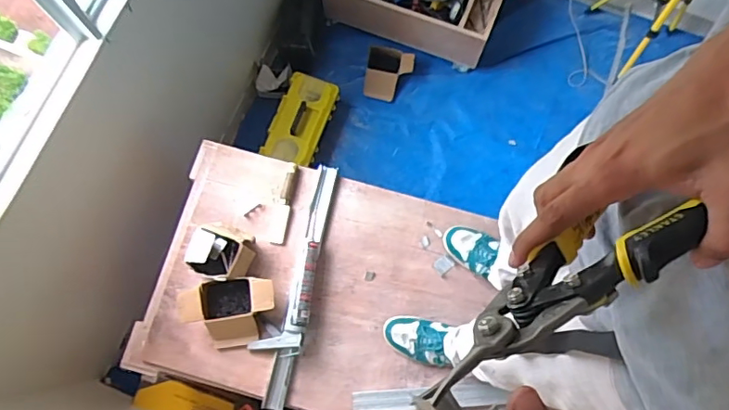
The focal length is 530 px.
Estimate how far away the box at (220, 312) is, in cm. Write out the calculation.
Endpoints: (177, 308), (274, 307)
Actual size ≈ 24.6 cm
Size in the image = √((274 − 177)² + (308 − 307)²) = 97 px
Distance = focal length × actual size ÷ size in the image = 530 × 24.6 ÷ 97 = 134.4 cm
